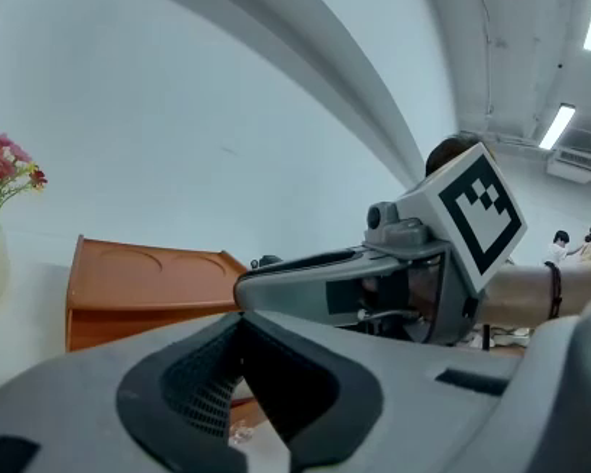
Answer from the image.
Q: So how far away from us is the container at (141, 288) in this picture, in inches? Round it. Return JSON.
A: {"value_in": 8}
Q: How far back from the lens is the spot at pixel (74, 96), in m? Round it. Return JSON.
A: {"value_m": 0.21}
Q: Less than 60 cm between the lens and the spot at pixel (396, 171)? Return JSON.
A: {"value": false}
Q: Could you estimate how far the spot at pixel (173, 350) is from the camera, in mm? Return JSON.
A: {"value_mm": 63}
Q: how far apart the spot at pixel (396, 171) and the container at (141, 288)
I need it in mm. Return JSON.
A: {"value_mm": 1695}
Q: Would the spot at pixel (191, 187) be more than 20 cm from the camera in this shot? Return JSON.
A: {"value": true}
